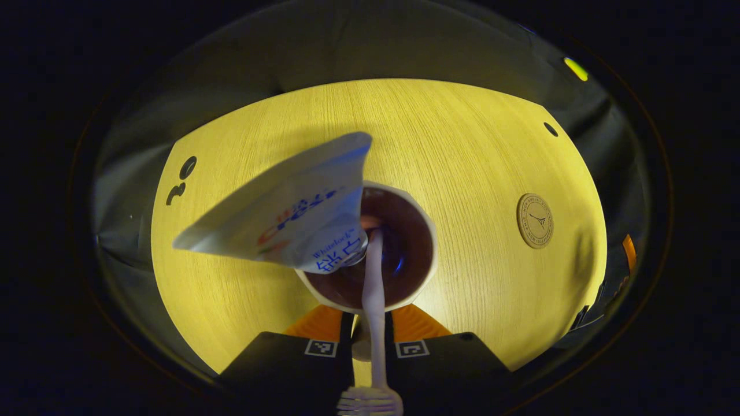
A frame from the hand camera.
(1) Who is nearer to the camera, the point at (468,177) or the point at (474,315)? Answer in a sentence.
Solution: The closer one is the point at (474,315).
(2) Depth ordering question: the point at (251,328) in front of the point at (428,90) relative to the camera?
Solution: yes
(3) Estimate how far from the lens the point at (257,315) is. Tell me briefly.
Solution: 15.6 cm or so.
(4) Let me know whether the point at (461,239) is farther from the camera than 30 cm.
Solution: no
